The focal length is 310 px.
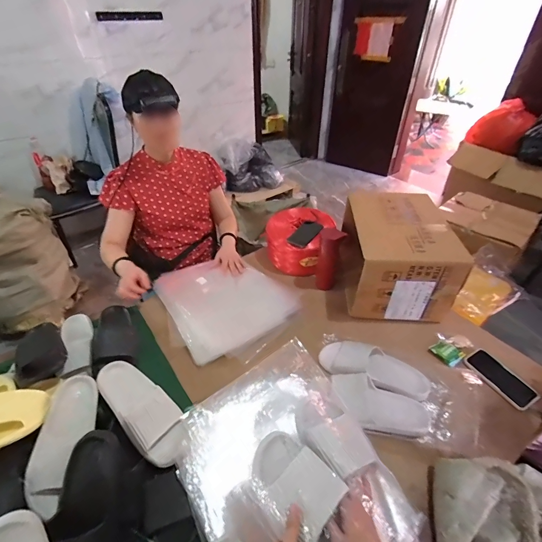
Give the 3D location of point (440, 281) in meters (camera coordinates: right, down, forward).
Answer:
(0.452, 0.028, 0.829)

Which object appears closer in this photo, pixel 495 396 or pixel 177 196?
pixel 495 396

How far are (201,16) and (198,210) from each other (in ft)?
5.21

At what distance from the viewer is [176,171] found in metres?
1.12

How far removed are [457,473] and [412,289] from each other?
1.408 feet

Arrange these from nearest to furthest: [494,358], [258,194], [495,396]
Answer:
[495,396]
[494,358]
[258,194]

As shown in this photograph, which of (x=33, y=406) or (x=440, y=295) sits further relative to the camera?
(x=440, y=295)

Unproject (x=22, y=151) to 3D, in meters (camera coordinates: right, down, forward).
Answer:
(-1.471, -0.710, 1.847)

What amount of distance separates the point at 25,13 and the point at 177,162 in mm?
1381

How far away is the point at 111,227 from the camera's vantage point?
111.0 cm

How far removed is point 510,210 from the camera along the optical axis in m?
1.64

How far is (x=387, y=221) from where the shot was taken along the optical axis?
92.7 cm

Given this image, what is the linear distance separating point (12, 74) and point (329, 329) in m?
2.14

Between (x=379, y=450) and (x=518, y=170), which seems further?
(x=518, y=170)

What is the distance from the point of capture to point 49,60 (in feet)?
5.71

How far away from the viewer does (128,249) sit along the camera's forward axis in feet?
3.74

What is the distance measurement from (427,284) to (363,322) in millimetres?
206

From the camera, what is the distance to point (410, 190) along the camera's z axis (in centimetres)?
261.4

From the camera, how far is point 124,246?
1.12 metres

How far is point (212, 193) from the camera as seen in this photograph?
49.47 inches

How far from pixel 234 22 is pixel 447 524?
2.63 m

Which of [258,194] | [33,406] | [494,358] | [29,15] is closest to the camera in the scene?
[33,406]

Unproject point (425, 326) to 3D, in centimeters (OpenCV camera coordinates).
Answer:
(45.4, 16.3, 91.7)
